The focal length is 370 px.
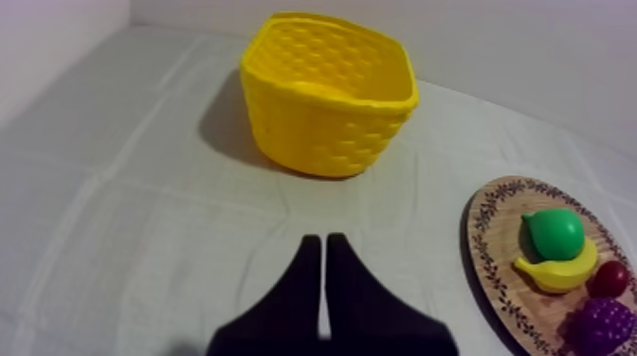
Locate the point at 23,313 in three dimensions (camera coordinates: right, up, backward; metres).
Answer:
(-0.246, -0.111, -0.216)

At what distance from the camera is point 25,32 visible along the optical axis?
356 millimetres

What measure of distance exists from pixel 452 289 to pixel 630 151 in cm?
80.3

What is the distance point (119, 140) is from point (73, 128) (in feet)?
0.26

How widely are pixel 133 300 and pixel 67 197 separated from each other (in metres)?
0.15

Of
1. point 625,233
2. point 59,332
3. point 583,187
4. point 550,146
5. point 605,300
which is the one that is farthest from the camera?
point 550,146

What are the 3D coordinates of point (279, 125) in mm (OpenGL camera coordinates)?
(-39, 55, -363)

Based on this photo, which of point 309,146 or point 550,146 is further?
point 550,146

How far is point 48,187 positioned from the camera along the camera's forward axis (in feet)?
1.04

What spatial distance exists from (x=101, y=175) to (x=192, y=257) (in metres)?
0.15

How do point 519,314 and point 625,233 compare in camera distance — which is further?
point 625,233

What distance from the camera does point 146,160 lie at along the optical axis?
0.38 metres

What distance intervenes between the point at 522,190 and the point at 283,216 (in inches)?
13.79

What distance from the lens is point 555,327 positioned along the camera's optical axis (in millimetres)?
312

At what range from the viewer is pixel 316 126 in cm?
34.8

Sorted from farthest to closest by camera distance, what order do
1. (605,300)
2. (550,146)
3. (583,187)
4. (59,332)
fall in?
1. (550,146)
2. (583,187)
3. (605,300)
4. (59,332)

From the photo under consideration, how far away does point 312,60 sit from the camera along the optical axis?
529 millimetres

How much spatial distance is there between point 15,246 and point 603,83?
103.0cm

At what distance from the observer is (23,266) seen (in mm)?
246

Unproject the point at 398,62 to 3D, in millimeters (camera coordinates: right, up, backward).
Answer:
(107, 157, -461)

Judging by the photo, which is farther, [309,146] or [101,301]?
[309,146]

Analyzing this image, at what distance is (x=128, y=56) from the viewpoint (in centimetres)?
54.3

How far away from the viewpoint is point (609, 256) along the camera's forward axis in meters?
0.41
